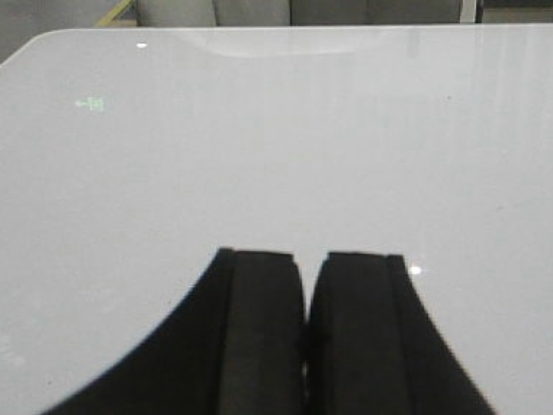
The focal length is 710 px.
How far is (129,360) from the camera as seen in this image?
8.6cm

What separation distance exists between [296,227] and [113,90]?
31.9 centimetres

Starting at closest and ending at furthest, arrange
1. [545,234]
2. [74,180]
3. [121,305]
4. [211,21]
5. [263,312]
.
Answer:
[263,312] → [121,305] → [545,234] → [74,180] → [211,21]

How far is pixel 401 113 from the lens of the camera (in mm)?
627

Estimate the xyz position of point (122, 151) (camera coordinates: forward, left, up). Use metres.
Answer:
(0.589, 0.126, 0.046)

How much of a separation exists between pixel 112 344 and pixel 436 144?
0.307m

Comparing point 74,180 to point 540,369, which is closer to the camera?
point 540,369

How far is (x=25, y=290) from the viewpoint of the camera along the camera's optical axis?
17.02 inches

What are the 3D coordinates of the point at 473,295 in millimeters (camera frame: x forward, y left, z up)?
(404, -112, -49)

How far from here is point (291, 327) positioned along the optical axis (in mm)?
96

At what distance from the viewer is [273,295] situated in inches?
4.07

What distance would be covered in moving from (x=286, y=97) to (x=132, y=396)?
605 mm

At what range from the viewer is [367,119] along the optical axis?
61.9 cm

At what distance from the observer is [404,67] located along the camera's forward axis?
0.729m

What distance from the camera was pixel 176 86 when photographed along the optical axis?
71.0 cm

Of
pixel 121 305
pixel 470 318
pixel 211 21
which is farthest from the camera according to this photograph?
pixel 211 21

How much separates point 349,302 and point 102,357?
30.2 centimetres

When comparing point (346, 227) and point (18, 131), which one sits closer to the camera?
point (346, 227)

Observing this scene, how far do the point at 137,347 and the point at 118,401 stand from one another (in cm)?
1.1

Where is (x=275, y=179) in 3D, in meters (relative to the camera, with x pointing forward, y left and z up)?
(0.534, 0.001, 0.021)

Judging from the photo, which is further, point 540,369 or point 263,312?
point 540,369

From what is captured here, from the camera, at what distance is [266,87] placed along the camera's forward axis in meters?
0.695

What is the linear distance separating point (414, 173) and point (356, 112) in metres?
0.124
